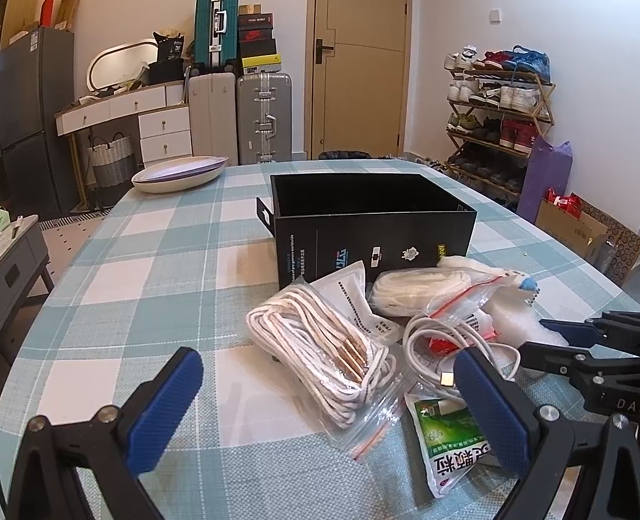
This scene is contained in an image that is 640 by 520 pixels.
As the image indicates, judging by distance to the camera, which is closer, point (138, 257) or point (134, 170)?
point (138, 257)

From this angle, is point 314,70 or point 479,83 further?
point 314,70

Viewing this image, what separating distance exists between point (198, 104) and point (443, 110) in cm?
179.6

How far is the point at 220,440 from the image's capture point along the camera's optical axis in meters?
0.14

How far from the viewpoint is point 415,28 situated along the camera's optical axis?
1.97 m

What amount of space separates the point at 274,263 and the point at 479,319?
0.20 m

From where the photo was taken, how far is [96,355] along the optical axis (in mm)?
177

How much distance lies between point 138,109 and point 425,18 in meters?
2.37

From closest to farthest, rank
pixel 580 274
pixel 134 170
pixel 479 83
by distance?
pixel 580 274
pixel 479 83
pixel 134 170

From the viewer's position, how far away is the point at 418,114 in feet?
7.69

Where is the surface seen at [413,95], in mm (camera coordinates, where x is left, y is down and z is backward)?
(-833, -1488, -2325)

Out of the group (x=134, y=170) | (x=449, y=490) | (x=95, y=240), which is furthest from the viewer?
(x=134, y=170)

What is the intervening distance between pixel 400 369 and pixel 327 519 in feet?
0.35

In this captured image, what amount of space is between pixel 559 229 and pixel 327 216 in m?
1.27

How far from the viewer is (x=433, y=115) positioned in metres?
2.14

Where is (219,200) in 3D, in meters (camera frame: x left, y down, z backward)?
(0.158, -0.093, -0.448)

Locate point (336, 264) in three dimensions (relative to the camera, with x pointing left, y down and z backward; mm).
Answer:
(-13, 4, -240)

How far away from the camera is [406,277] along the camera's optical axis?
217mm

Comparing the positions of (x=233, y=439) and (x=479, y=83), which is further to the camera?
(x=479, y=83)

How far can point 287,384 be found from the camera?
0.581 feet

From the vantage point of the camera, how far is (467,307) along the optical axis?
16.4cm

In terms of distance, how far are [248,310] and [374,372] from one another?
0.12m

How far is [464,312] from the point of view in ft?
0.53
